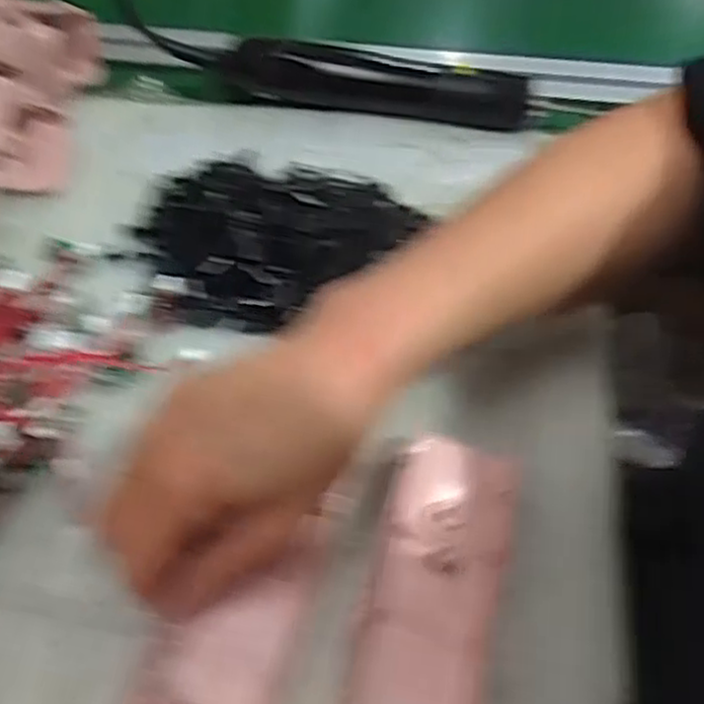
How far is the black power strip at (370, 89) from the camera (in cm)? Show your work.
Opposite edges: (215, 63), (528, 102)
Actual span ≈ 20.4 cm
Span in the image = √((528 − 215)² + (102 − 63)²) = 315 px
Focal length ≈ 760 px
Distance = focal length × actual span ÷ span in the image = 760 × 20.4 ÷ 315 = 49.2 cm
